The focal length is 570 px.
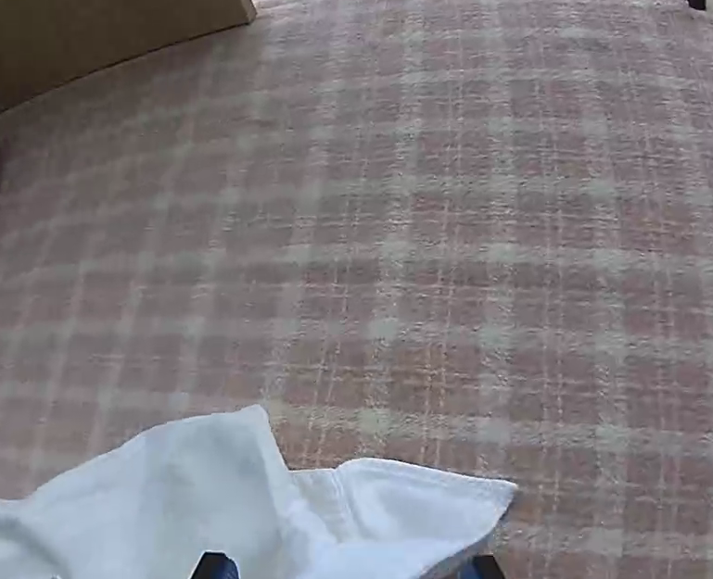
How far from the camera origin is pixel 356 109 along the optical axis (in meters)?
0.336

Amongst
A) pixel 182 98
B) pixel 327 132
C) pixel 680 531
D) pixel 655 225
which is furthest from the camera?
pixel 182 98

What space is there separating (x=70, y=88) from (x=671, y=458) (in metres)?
0.550

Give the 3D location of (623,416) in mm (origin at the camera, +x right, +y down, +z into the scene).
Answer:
(112, 48, 215)

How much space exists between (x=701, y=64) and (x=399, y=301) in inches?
9.67

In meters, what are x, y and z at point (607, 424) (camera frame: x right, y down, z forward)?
(0.105, 0.052, 0.216)

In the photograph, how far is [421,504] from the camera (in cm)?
20.4

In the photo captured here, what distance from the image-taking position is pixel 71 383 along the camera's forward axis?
307mm

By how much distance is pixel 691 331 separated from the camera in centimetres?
22.2

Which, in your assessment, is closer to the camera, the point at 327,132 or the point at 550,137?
the point at 550,137

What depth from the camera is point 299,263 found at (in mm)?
294

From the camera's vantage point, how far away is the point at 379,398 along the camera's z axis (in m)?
0.249

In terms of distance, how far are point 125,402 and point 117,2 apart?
13.49 inches

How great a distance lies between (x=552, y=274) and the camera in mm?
253

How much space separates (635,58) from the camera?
30.1 centimetres

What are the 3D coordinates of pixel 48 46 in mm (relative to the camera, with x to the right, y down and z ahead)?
(-279, -245, 449)

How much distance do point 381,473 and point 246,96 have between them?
0.902 feet

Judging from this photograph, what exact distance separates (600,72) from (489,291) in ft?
0.536

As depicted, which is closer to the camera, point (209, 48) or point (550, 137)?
point (550, 137)

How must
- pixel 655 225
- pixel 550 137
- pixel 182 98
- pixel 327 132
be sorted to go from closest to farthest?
1. pixel 655 225
2. pixel 550 137
3. pixel 327 132
4. pixel 182 98

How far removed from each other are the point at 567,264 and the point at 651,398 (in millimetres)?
73

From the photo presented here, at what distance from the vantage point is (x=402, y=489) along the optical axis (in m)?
0.207

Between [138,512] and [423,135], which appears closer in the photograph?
[138,512]
